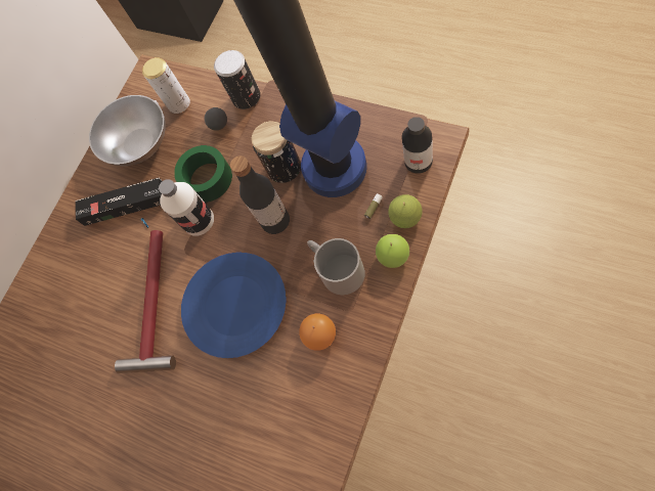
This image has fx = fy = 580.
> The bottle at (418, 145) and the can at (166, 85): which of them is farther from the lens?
The can.
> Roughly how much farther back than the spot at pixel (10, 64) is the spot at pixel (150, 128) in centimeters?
18.3 centimeters.
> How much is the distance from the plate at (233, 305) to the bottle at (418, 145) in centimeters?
45.8 centimeters.
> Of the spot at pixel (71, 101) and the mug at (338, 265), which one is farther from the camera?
The spot at pixel (71, 101).
